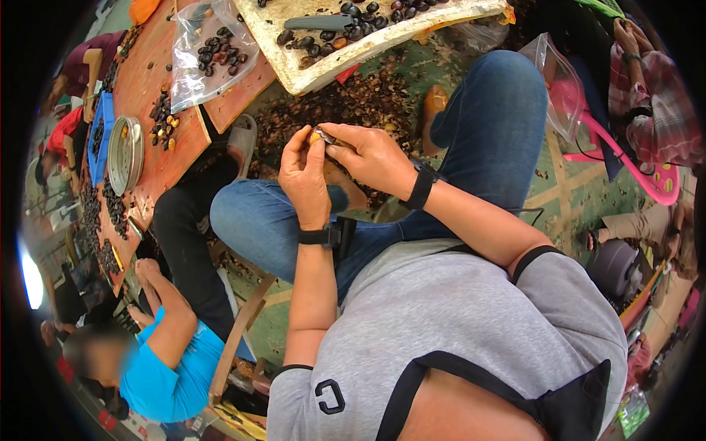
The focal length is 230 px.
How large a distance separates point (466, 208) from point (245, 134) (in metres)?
0.753

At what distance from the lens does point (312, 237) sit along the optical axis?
32.6 centimetres

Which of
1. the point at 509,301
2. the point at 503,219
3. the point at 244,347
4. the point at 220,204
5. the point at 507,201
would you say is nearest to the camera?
the point at 509,301

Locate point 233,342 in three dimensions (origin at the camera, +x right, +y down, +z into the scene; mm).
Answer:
(-406, 361, 520)

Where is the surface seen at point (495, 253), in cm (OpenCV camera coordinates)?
(17.9, 4.3, 28.0)

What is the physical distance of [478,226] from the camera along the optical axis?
0.279 m

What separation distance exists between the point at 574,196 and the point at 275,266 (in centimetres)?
113.9

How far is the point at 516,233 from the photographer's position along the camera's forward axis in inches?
10.28

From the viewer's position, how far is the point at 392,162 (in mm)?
267

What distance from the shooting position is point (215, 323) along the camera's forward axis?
1.661ft

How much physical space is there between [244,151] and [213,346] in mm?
660

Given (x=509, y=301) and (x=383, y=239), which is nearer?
(x=509, y=301)

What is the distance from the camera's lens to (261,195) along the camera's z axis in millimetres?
379

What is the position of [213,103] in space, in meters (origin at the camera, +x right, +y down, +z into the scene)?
(-0.331, -0.255, 0.349)

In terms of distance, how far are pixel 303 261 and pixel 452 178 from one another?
270 mm

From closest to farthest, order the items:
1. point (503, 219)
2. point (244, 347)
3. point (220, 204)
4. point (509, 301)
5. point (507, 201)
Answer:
point (509, 301) → point (503, 219) → point (507, 201) → point (220, 204) → point (244, 347)

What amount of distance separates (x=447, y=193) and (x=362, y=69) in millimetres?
590

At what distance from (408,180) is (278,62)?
0.958ft

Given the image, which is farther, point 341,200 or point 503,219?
point 341,200

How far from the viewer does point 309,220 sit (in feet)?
1.025

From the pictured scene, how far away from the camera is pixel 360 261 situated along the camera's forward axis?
16.42 inches

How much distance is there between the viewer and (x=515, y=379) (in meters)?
0.122

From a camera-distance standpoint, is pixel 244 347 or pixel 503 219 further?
pixel 244 347
